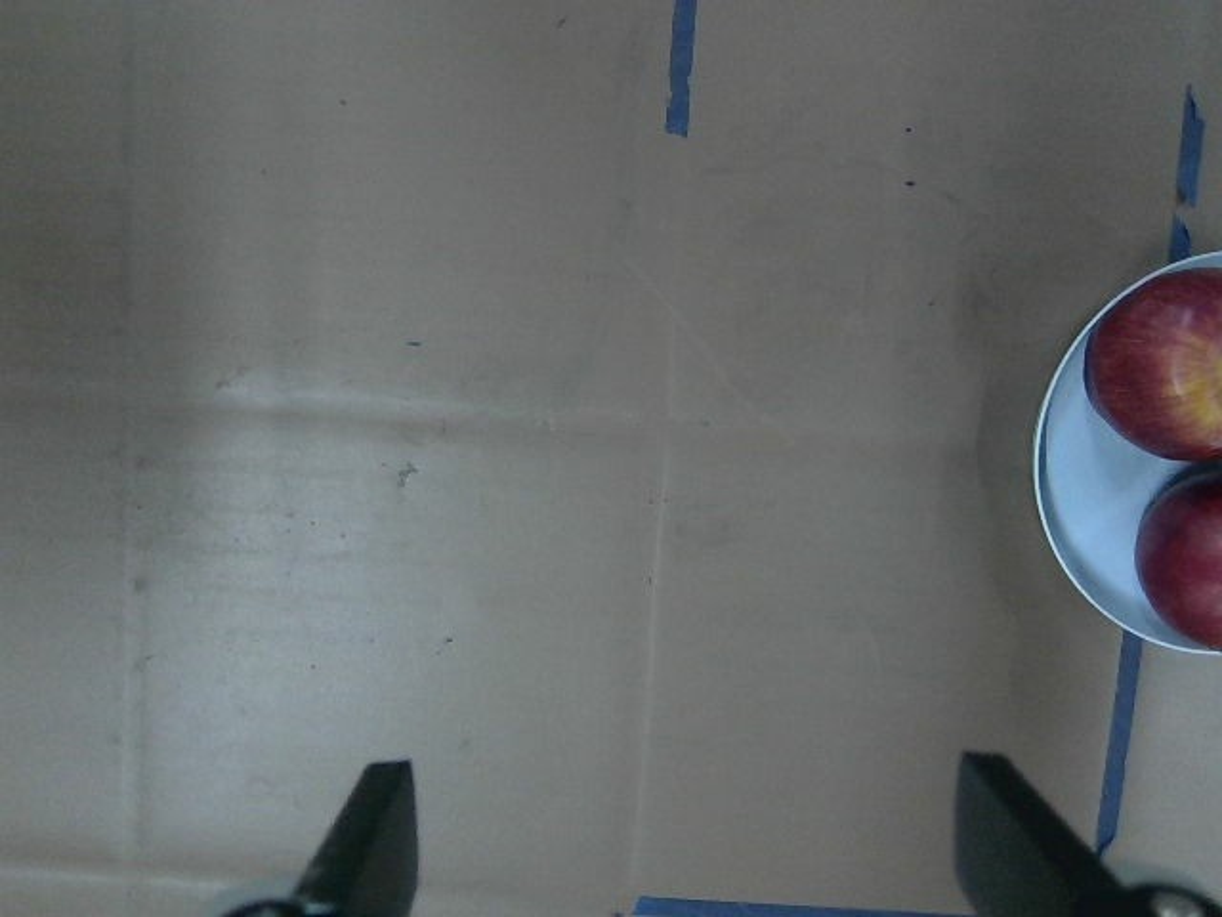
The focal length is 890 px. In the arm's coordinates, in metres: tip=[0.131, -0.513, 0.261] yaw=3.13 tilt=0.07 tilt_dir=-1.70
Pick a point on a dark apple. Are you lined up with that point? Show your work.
Dark apple: pixel (1156, 344)
Spot straight below the gripper: (641, 567)
Gap right in the picture ≈ 0.199 m
Gap up in the picture ≈ 0.092 m
Picture right, in the arm's axes = (cos(yaw), sin(yaw)) = (cos(3.13), sin(3.13)) = (-1.000, 0.012)
Picture up, in the arm's axes = (-sin(yaw), cos(yaw)) = (-0.012, -1.000)
Move = gap right × picture right + gap up × picture up = 0.199 × (-1.000, 0.012) + 0.092 × (-0.012, -1.000) = (-0.200, -0.090) m
New position = tip + move = (0.131, -0.513) + (-0.200, -0.090) = (-0.069, -0.603) m
Distance to move = √((-0.200)² + (-0.090)²) = 0.219 m
Lined up (within 0.02 m)? 0.219 ≥ 0.02, so no
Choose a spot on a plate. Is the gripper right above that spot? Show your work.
Plate: pixel (1096, 482)
Spot straight below the gripper: (641, 567)
Gap right in the picture ≈ 0.208 m
Gap up in the picture ≈ 0.035 m
Picture right, in the arm's axes = (cos(yaw), sin(yaw)) = (cos(3.13), sin(3.13)) = (-1.000, 0.012)
Picture up, in the arm's axes = (-sin(yaw), cos(yaw)) = (-0.012, -1.000)
Move = gap right × picture right + gap up × picture up = 0.208 × (-1.000, 0.012) + 0.035 × (-0.012, -1.000) = (-0.208, -0.033) m
New position = tip + move = (0.131, -0.513) + (-0.208, -0.033) = (-0.077, -0.546) m
Distance to move = √((-0.208)² + (-0.033)²) = 0.211 m
Lined up (within 0.02 m)? 0.211 ≥ 0.02, so no
